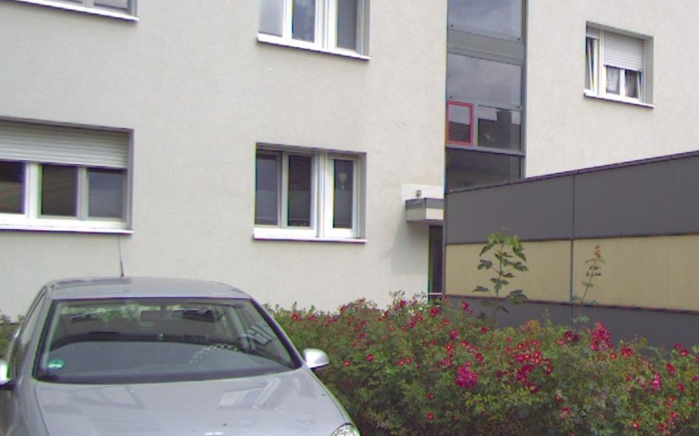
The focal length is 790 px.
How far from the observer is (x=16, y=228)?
35.1 feet

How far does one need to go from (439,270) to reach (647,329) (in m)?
3.21

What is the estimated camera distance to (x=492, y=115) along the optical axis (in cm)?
1534

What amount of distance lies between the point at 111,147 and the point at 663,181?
26.4 ft

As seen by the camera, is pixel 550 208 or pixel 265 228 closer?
pixel 550 208

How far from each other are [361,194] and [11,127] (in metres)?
4.78

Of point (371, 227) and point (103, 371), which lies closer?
point (103, 371)

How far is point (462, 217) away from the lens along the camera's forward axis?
8.17 meters

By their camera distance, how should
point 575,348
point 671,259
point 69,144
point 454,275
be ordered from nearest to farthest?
point 575,348 → point 671,259 → point 454,275 → point 69,144

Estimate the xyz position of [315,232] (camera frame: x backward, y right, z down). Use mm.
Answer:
(-12321, -469, 221)

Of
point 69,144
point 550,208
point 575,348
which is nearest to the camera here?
point 575,348

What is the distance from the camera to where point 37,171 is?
439 inches

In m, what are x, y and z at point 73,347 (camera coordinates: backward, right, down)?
(-6.22, -2.00, 0.93)

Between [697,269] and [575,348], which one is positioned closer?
[575,348]

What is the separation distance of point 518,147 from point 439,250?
5.70 metres

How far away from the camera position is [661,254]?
552 cm

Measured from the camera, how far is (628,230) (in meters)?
5.95

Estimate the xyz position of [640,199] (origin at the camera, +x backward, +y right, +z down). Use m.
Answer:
(-5.80, 2.23, -0.14)

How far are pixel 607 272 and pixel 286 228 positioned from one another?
6.94 meters

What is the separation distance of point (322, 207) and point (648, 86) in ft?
23.6

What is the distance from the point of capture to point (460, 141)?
13314 mm

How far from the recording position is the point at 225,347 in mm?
5160

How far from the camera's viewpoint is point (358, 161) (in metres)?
12.7
